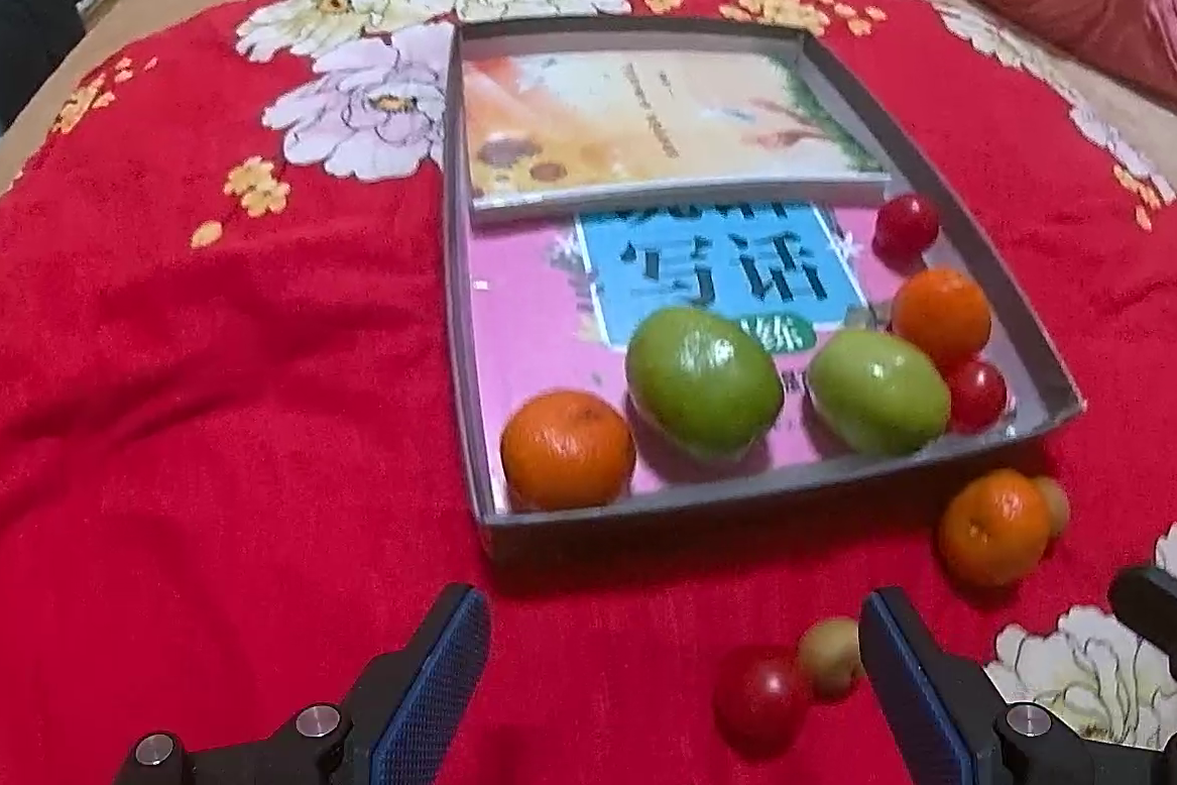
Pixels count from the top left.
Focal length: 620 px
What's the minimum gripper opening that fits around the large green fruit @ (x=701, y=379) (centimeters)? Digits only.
5
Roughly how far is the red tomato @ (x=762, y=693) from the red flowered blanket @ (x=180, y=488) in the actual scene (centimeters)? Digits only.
21
